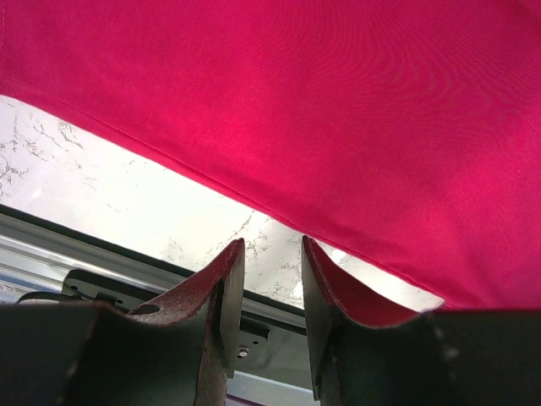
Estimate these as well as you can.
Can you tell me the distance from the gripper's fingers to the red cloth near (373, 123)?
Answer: 9.3 centimeters
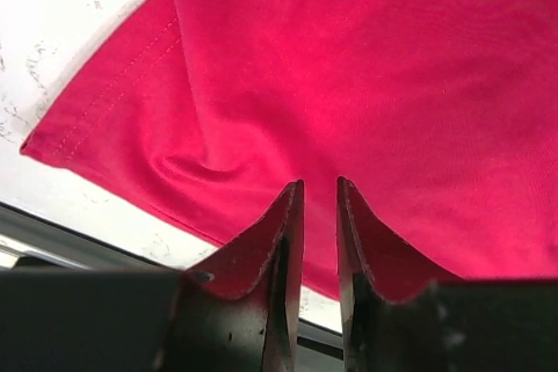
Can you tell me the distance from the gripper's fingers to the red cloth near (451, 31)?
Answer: 8.4 centimeters
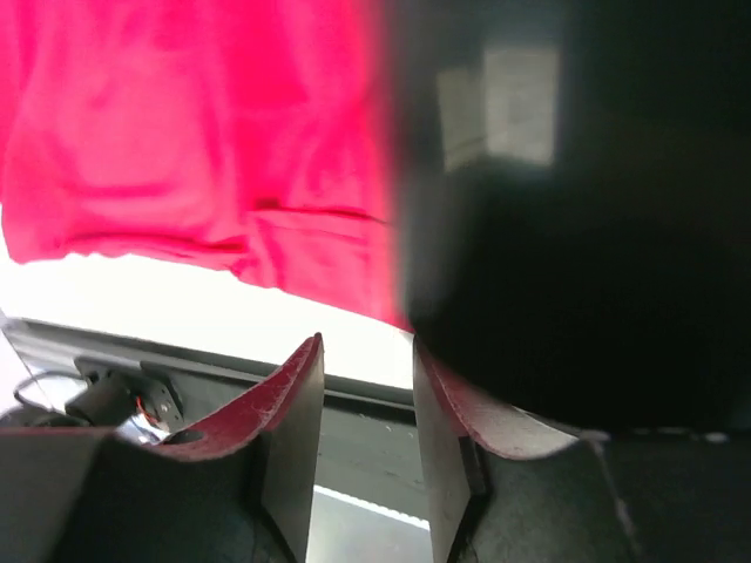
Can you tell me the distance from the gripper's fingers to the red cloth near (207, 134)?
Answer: 22.8 centimeters
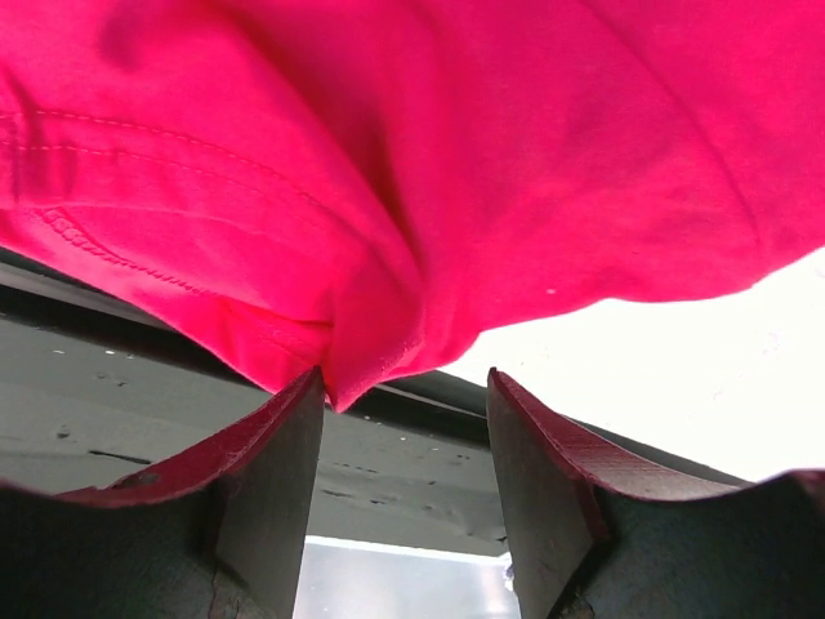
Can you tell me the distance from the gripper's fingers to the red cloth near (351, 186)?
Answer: 5.8 centimeters
